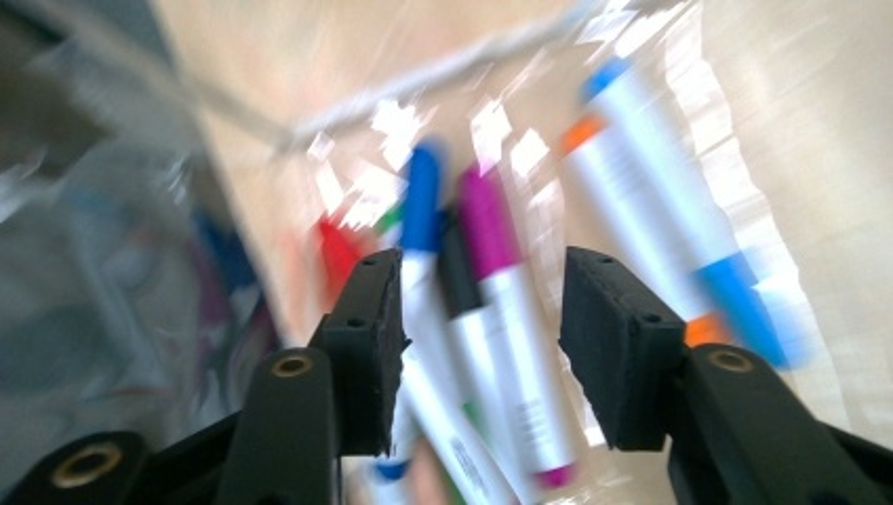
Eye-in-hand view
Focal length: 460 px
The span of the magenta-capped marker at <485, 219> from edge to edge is 2cm.
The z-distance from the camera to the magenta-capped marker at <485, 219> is 19cm.
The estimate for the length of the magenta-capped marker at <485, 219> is 5cm.
